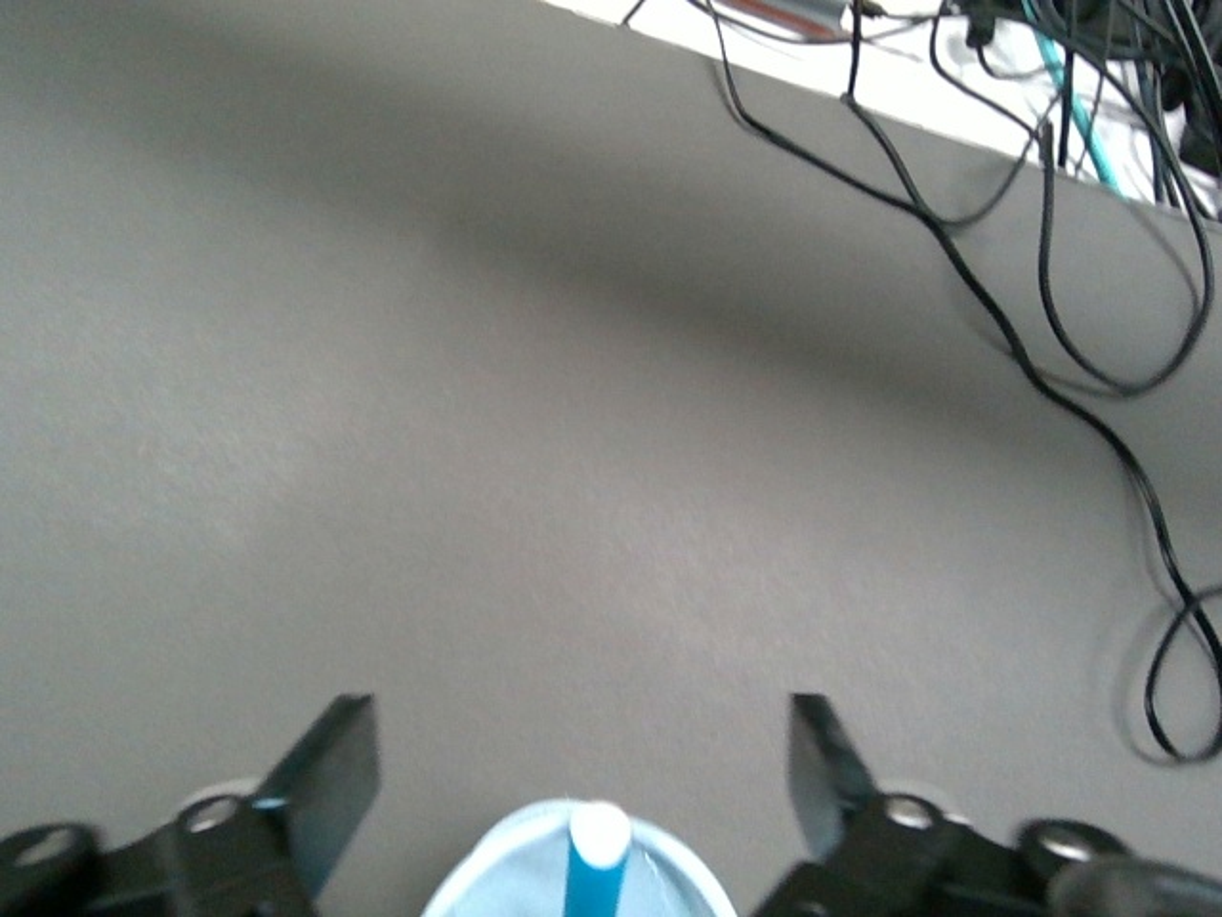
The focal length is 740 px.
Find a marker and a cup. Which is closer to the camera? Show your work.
Marker: at (596, 862), depth ~ 14.8 cm
Cup: at (501, 883), depth ~ 25.9 cm
Compare the depths: 14.8 < 25.9
Closer: marker
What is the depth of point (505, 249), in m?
0.382
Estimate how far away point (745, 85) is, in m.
0.447
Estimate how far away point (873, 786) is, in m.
0.117
